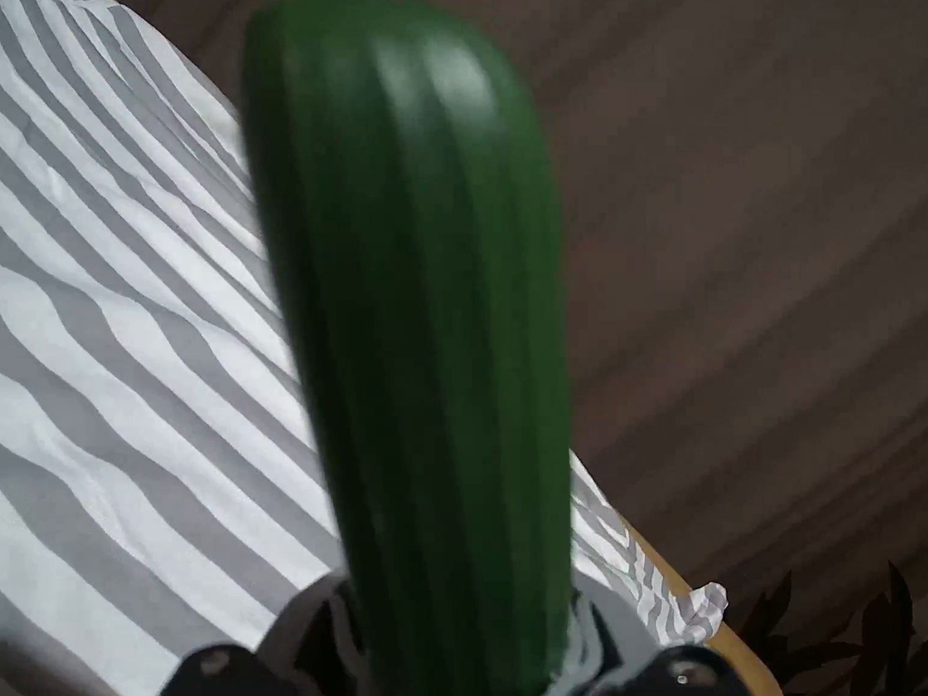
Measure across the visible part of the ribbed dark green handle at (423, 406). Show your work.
Actual size ≈ 2.9 cm
Edges: (315, 432), (565, 374)
Size in the image = √((565 - 315)² + (432 - 374)²) = 257 px
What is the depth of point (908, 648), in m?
1.015
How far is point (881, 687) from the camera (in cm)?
102.8
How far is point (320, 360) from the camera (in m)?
0.060
